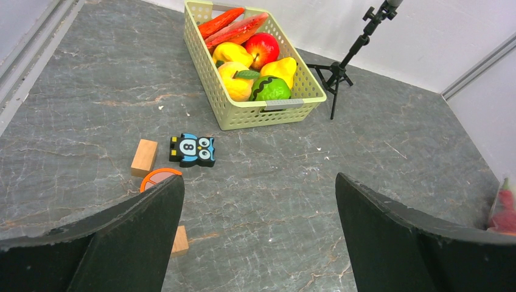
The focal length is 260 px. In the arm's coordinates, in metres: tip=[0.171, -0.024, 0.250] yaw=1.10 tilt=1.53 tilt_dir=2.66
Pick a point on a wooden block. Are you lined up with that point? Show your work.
Wooden block: pixel (142, 165)
Going straight down, the gripper lands at: (193, 271)
Error right in the image: about -0.091 m
Error up in the image: about 0.124 m
Image right, in the arm's axes = (cos(yaw), sin(yaw)) = (cos(1.10), sin(1.10)) = (0.454, 0.891)
Image up, in the arm's axes = (-sin(yaw), cos(yaw)) = (-0.891, 0.454)
Move = error right * image right + error up * image up = -0.091 * (0.454, 0.891) + 0.124 * (-0.891, 0.454) = (-0.152, -0.025) m
Target = tip + move = (0.171, -0.024) + (-0.152, -0.025) = (0.019, -0.049) m
Distance to move = sqrt((-0.152)^2 + (-0.025)^2) = 0.154 m
Lined up (within 0.02 m)? 0.154 >= 0.02, so no
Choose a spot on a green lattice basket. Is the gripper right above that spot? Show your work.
Green lattice basket: pixel (249, 114)
Going straight down, the gripper lands at: (193, 271)
Error right in the image: about 0.053 m
Error up in the image: about 0.247 m
Image right, in the arm's axes = (cos(yaw), sin(yaw)) = (cos(1.10), sin(1.10)) = (0.454, 0.891)
Image up, in the arm's axes = (-sin(yaw), cos(yaw)) = (-0.891, 0.454)
Move = error right * image right + error up * image up = 0.053 * (0.454, 0.891) + 0.247 * (-0.891, 0.454) = (-0.196, 0.159) m
Target = tip + move = (0.171, -0.024) + (-0.196, 0.159) = (-0.025, 0.135) m
Distance to move = sqrt((-0.196)^2 + 0.159^2) = 0.252 m
Lined up (within 0.02 m)? 0.252 >= 0.02, so no
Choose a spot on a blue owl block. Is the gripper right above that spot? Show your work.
Blue owl block: pixel (192, 150)
Going straight down, the gripper lands at: (193, 271)
Error right in the image: about -0.029 m
Error up in the image: about 0.169 m
Image right, in the arm's axes = (cos(yaw), sin(yaw)) = (cos(1.10), sin(1.10)) = (0.454, 0.891)
Image up, in the arm's axes = (-sin(yaw), cos(yaw)) = (-0.891, 0.454)
Move = error right * image right + error up * image up = -0.029 * (0.454, 0.891) + 0.169 * (-0.891, 0.454) = (-0.164, 0.051) m
Target = tip + move = (0.171, -0.024) + (-0.164, 0.051) = (0.007, 0.027) m
Distance to move = sqrt((-0.164)^2 + 0.051^2) = 0.172 m
Lined up (within 0.02 m)? 0.172 >= 0.02, so no
